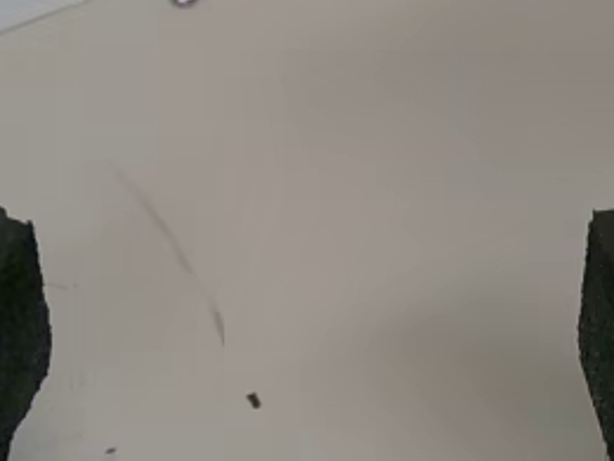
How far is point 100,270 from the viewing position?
40.4 centimetres

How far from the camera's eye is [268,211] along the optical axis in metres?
0.406

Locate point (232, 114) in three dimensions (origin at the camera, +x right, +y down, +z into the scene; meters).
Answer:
(-0.034, -0.054, 0.427)

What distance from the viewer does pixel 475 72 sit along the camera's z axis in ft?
1.386

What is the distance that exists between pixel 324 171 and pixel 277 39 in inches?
3.00

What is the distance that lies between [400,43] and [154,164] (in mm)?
128

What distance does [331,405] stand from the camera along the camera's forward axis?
37.0 centimetres

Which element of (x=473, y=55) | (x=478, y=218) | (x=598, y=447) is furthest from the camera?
(x=473, y=55)

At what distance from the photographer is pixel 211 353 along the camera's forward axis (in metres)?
0.383

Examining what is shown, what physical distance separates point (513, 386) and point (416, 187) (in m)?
0.095

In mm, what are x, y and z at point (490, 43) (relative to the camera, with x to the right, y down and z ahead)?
(87, -89, 428)

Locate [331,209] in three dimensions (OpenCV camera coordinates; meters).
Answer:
(0.011, -0.010, 0.403)

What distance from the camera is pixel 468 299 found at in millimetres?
380

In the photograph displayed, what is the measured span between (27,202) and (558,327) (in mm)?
237

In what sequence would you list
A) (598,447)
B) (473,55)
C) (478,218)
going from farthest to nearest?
1. (473,55)
2. (478,218)
3. (598,447)

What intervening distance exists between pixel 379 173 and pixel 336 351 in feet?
0.267

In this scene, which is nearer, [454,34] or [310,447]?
[310,447]

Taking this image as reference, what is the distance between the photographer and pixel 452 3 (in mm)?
440

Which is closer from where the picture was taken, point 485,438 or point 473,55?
point 485,438

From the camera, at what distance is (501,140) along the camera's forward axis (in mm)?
407

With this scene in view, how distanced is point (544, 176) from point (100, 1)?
0.235m

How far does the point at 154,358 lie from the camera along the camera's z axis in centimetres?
38.6

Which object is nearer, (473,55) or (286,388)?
(286,388)
